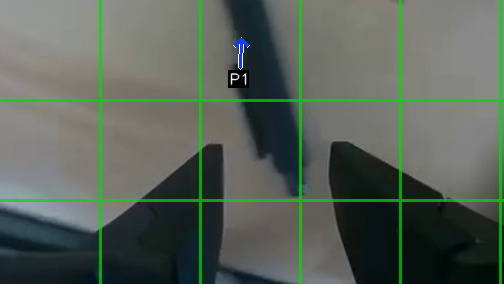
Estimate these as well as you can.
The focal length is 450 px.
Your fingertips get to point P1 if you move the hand 0.4 inches to the left, 1.0 inches up and 0.8 inches forward.
